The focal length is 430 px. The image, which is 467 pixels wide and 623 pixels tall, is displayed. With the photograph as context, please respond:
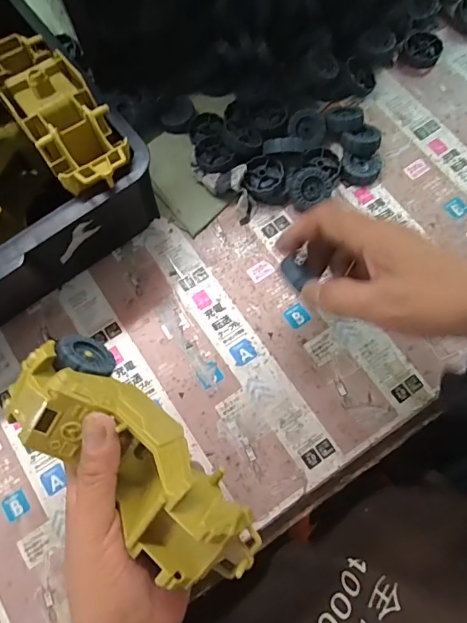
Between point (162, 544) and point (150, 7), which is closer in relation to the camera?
point (162, 544)

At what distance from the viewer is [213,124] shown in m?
0.45

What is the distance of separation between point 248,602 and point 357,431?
0.548ft

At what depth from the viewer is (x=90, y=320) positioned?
1.299 feet

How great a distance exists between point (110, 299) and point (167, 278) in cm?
5.6

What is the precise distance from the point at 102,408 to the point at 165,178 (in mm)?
273

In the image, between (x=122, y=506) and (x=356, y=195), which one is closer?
(x=122, y=506)

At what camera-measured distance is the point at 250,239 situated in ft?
1.39

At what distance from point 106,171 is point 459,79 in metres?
0.39

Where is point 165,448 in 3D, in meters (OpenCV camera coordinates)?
(-0.039, 0.079, 0.244)

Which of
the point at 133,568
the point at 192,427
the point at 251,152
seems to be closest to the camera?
the point at 133,568

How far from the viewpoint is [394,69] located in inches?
18.85

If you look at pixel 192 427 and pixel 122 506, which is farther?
pixel 192 427

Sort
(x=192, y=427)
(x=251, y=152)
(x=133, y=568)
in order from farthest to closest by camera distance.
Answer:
(x=251, y=152)
(x=192, y=427)
(x=133, y=568)

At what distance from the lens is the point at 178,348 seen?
388 millimetres

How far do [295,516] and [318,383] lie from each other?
11.2 cm

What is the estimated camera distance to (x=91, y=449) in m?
0.24

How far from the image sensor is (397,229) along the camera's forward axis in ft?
0.90

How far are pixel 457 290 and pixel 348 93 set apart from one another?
0.954ft

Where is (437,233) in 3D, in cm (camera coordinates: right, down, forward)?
(19.3, -7.4, 41.8)

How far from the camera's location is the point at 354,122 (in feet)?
1.40

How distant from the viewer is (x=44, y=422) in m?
0.25

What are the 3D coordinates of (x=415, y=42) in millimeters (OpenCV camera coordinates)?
(192, -284, 473)
